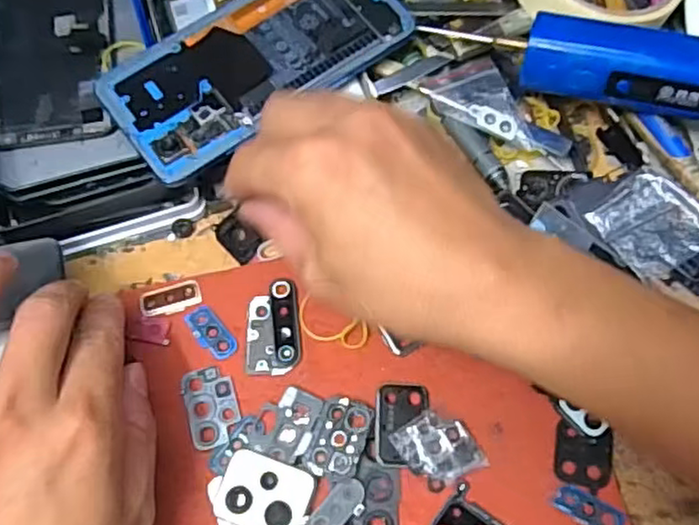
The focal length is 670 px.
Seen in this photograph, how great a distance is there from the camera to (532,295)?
0.772 ft

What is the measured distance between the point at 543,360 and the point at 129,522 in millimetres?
166

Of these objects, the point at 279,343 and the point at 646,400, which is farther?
the point at 279,343

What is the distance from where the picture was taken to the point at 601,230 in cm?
32.9

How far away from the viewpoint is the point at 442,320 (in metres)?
0.24

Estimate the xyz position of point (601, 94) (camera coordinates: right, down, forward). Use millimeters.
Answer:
(126, -83, 334)

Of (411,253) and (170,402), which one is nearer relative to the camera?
(411,253)

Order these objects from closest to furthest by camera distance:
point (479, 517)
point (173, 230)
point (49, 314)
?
point (49, 314), point (479, 517), point (173, 230)

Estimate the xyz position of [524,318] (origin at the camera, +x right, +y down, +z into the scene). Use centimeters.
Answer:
(6.2, 2.0, 23.5)

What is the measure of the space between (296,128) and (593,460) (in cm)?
19.6

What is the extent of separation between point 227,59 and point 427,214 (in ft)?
0.52

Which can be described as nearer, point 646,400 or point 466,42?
point 646,400

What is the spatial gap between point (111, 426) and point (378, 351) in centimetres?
12.7

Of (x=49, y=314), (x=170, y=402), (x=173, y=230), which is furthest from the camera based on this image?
(x=173, y=230)

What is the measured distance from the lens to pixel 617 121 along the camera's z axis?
35.5 centimetres

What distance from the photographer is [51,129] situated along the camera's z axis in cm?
34.9

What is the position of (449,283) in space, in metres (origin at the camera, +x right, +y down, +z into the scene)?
(0.036, 0.008, 0.240)

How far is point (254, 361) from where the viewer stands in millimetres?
328

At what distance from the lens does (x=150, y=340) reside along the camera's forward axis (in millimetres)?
334

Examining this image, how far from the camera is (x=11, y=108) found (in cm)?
35.3

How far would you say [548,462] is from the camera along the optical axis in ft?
0.98

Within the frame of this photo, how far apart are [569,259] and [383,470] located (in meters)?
0.13
